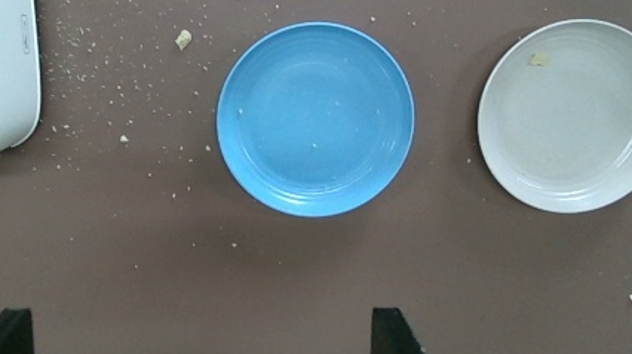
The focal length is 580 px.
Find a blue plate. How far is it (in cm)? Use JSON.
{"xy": [316, 104], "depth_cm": 58.8}
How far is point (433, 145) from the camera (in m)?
0.598
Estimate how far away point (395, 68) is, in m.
0.561
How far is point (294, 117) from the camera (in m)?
0.590
